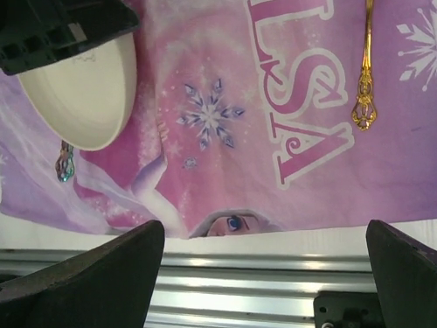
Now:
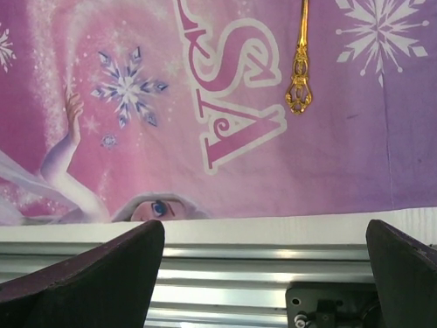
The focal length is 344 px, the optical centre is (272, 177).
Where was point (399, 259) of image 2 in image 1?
on the gripper
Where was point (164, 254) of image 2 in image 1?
[207, 266]
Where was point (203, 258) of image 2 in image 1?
[242, 270]
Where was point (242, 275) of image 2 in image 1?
[278, 286]
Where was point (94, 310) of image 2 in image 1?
on the gripper
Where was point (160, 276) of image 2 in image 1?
[202, 287]
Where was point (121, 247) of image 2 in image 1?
on the gripper
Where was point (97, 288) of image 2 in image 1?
on the gripper
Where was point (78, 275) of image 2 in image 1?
on the gripper
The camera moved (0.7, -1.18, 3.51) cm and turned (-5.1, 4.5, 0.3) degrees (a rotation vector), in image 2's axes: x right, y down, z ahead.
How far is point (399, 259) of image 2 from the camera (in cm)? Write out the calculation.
Match in image 1: it moves with the camera, so can't triangulate
Estimated depth ~ 11.2 cm
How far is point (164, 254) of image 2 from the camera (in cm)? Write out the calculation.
Match in image 1: (207, 266)
Lens distortion: small
Corrected for the turn = (207, 266) rotated by (5.1, -4.5, -0.3) degrees = (180, 236)
Disparity in y = 236 - 254 = -18 px
Pixels from centre = 236 - 177 = 59 px
Depth = (focal length * move down - pixels from centre * move ahead) / disparity = (344 * (-1.18) - 59 * 3.51) / (-18) = (-405.92 - 207.09) / (-18) = -613.01 / (-18) = 34.1 cm
